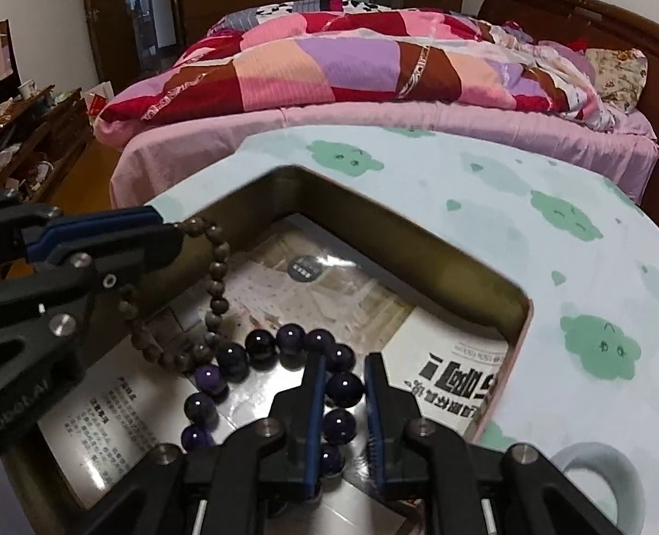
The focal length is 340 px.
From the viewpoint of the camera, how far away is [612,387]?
13.0 cm

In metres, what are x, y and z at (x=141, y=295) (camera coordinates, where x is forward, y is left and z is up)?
(0.144, 0.091, -0.013)

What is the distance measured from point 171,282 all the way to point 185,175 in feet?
2.073

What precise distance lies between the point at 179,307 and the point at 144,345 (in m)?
0.039

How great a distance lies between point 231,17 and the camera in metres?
1.327

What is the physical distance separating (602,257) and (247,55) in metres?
0.834

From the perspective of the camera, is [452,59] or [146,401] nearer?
[146,401]

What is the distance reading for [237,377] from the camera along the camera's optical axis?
5.55 inches

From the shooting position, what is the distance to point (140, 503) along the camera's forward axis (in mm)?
50

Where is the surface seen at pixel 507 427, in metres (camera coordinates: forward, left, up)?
(0.126, -0.082, -0.074)

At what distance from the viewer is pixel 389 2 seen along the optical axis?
242.2 cm

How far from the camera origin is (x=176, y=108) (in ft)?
2.118

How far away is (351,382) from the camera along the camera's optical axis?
0.123 m

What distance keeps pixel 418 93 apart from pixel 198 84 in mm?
527

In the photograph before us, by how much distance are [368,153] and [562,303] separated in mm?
187

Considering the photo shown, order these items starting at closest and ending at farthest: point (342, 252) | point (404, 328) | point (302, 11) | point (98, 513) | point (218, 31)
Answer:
point (98, 513) → point (404, 328) → point (342, 252) → point (218, 31) → point (302, 11)

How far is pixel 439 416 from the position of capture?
12.7 cm

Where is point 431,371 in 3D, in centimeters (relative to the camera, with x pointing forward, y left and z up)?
(14.5, -4.7, -4.8)

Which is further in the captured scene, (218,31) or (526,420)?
(218,31)

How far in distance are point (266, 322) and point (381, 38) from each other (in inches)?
35.97

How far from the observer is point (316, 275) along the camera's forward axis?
0.593 feet

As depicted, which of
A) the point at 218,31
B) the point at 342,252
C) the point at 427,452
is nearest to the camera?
the point at 427,452
